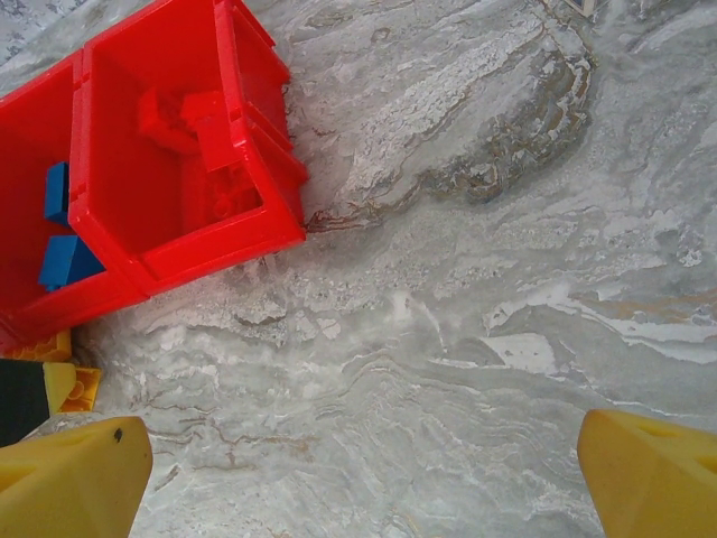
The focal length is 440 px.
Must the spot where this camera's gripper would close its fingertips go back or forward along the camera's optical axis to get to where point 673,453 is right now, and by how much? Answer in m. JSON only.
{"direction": "back", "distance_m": 0.024}

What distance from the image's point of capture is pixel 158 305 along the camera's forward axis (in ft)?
1.065

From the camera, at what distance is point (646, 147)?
222 millimetres

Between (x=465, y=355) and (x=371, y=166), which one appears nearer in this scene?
(x=465, y=355)

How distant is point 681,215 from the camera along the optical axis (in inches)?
8.20

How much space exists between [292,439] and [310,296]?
3.39 inches

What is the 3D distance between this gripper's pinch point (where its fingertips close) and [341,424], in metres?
0.164

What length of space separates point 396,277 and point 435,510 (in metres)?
0.124

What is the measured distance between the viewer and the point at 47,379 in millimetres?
273

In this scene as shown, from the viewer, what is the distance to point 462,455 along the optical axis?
0.219 metres

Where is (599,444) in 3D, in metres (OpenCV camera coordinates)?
(0.048, 0.035, 0.086)

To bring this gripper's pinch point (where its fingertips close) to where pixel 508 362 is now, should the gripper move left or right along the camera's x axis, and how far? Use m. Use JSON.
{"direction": "right", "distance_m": 0.074}

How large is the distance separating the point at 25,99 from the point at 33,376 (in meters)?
0.206

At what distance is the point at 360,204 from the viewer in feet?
0.914

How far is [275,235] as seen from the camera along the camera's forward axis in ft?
0.829

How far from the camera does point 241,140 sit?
0.224 m

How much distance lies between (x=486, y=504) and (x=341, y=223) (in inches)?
6.93

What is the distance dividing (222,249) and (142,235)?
0.067 m

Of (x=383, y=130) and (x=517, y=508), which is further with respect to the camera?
(x=383, y=130)

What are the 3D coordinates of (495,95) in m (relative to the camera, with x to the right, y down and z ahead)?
(0.081, -0.104, 0.261)

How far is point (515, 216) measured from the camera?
23.9 cm

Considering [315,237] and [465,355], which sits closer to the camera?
[465,355]

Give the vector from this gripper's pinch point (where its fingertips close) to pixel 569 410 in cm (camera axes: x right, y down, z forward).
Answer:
(9.9, 3.2, 11.3)

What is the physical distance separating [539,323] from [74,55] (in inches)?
13.86

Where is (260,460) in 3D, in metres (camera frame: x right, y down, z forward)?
(-0.060, 0.115, 0.262)
